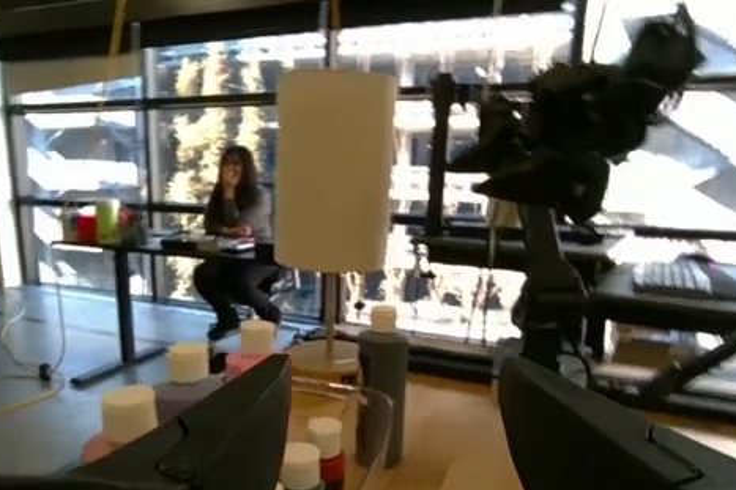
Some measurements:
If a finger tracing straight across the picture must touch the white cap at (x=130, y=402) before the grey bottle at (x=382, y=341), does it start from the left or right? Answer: left
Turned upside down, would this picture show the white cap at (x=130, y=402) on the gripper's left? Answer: no
